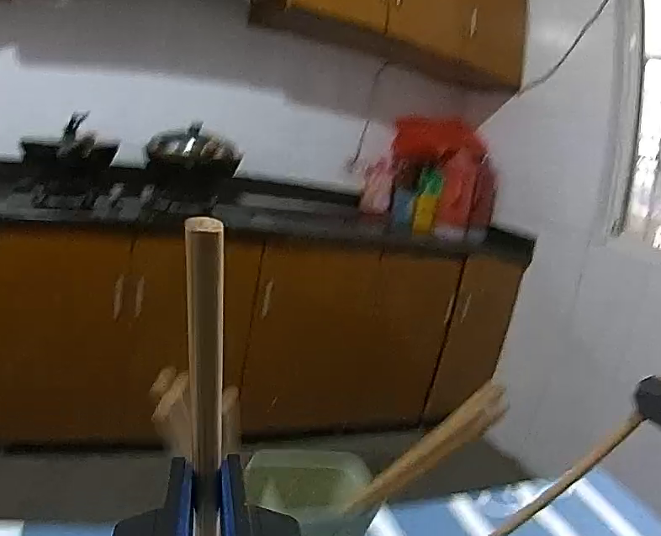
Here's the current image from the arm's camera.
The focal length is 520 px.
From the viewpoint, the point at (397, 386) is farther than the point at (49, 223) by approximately 2.4 ft.
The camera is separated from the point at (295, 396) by 5.7 ft.
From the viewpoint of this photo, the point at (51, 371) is 4.3 ft away.
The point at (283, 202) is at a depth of 6.9 ft.
